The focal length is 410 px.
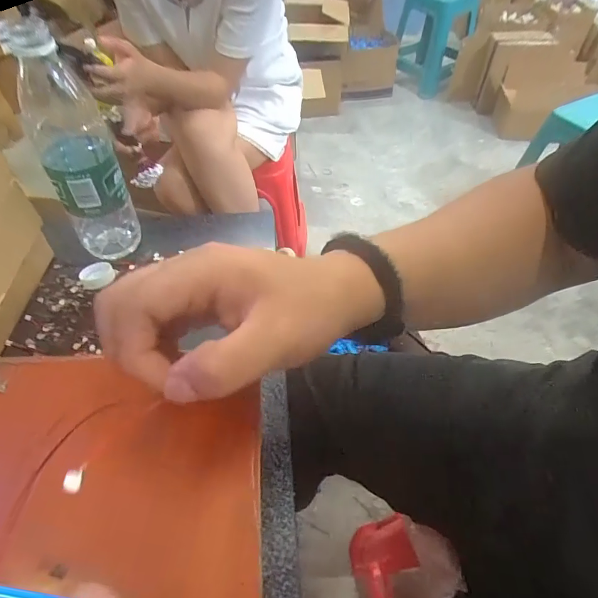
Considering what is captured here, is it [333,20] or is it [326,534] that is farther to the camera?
[333,20]

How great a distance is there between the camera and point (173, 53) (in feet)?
2.724

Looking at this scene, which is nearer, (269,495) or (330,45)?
(269,495)

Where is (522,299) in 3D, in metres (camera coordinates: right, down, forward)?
(0.177, 0.000, 0.319)

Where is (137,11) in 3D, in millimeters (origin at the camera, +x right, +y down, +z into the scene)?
(-315, -562, 773)

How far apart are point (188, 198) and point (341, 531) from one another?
80.8cm

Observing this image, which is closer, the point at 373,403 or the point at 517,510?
the point at 517,510

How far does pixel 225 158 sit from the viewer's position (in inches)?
32.80

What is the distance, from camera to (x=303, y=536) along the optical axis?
89.5 centimetres

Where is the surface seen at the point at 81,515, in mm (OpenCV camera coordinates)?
(-105, 104, 201)

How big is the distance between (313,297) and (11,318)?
0.346 metres

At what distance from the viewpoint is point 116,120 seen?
670 millimetres

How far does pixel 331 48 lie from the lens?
1.686 meters

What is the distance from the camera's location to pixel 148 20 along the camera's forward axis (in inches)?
30.84

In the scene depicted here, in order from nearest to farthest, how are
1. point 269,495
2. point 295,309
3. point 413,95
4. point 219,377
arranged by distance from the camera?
point 219,377, point 295,309, point 269,495, point 413,95

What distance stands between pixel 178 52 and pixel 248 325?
0.870 m

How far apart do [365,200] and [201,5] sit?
902 mm

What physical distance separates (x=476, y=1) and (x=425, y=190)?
1.279 meters

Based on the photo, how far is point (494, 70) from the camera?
1.937m

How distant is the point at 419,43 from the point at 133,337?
269.2 cm

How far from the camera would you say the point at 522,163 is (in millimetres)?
1301

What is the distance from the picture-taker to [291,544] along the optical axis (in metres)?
0.294

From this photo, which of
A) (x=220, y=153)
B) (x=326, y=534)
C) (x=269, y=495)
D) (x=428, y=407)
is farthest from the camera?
(x=326, y=534)
